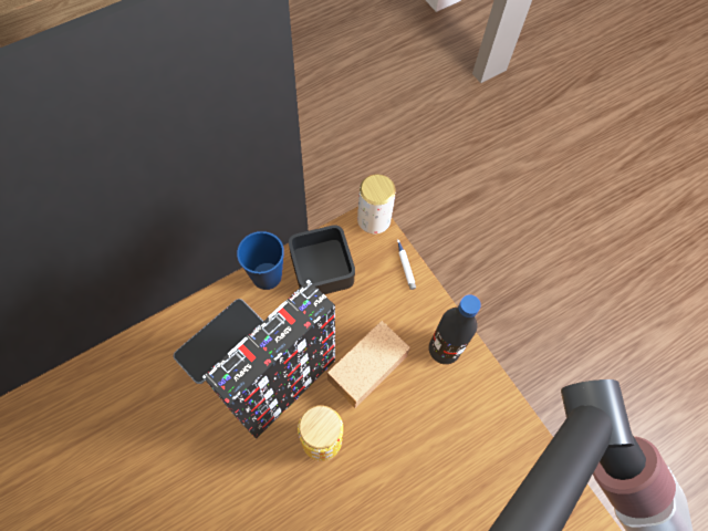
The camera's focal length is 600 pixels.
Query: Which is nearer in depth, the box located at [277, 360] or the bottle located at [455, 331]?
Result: The box.
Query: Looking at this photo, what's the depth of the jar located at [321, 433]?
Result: 899 millimeters.
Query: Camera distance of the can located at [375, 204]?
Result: 1089 millimeters.
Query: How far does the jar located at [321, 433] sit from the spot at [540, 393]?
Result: 1126 millimeters.
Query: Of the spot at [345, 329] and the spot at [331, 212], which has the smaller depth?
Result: The spot at [345, 329].
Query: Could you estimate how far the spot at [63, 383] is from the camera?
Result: 1059 millimeters.
